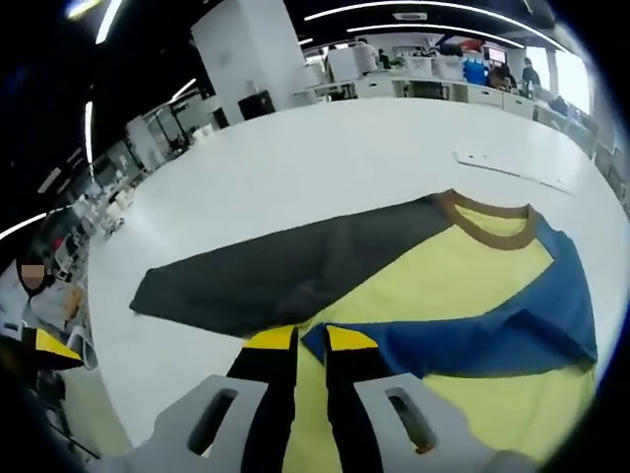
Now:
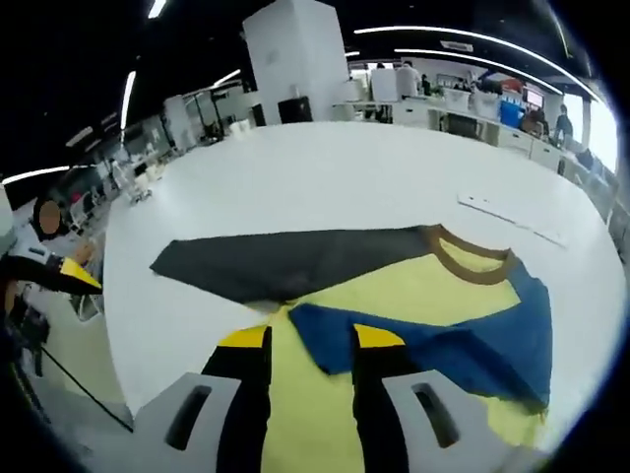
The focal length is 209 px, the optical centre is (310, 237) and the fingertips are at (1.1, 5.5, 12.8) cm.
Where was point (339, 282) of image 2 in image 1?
[356, 283]
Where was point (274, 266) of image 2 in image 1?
[268, 278]
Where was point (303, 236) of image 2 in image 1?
[296, 233]
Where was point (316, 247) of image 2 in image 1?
[316, 245]
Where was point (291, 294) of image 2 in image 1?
[299, 311]
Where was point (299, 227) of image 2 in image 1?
[288, 223]
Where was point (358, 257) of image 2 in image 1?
[372, 246]
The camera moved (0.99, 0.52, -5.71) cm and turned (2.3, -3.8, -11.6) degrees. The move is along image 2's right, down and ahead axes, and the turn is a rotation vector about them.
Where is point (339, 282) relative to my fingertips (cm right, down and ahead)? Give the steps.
Match in image 1: (356, 283)
Lens distortion: small
Corrected for the turn = (356, 283) rotated by (-2.3, 3.8, 11.6) degrees = (360, 303)
Disparity in x = 360 - 339 = 21 px
Pixels from centre = 360 - 310 = 50 px
Depth = (focal length * move right - pixels from centre * move ahead) / disparity = (209 * 0.99 - 50 * (-5.71)) / 21 = (206.91 - (-285.5)) / 21 = 492.41 / 21 = 23.4 cm
Right of the camera = (x - centre x) * depth / focal length = (339 - 310) * 23.4 / 209 = 3.2 cm
Down from the camera = (y - centre y) * depth / focal length = (282 - 237) * 23.4 / 209 = 5.0 cm
From the fingertips = (right, down, depth) - fingertips = (3.2, 5.0, 23.4) - (1.1, 5.5, 12.8) = (2.1, -0.5, 10.6) cm
Is that point where the fingertips would close? no
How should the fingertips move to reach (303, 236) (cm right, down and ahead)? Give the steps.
Match in image 1: (296, 233)
Lens distortion: small
Corrected for the turn = (296, 233) rotated by (-2.3, 3.8, 11.6) degrees = (310, 240)
Disparity in x = 310 - 303 = 7 px, too small to triangulate
Depth by eye: about 30.1 cm
Right of the camera = (x - centre x) * depth / focal length = (303 - 310) * 30.1 / 209 = -1.0 cm
Down from the camera = (y - centre y) * depth / focal length = (236 - 237) * 30.1 / 209 = -0.1 cm
From the fingertips = (right, down, depth) - fingertips = (-1.0, -0.1, 30.1) - (1.1, 5.5, 12.8) = (-2.1, -5.6, 17.3) cm
Is that point where the fingertips would close? no
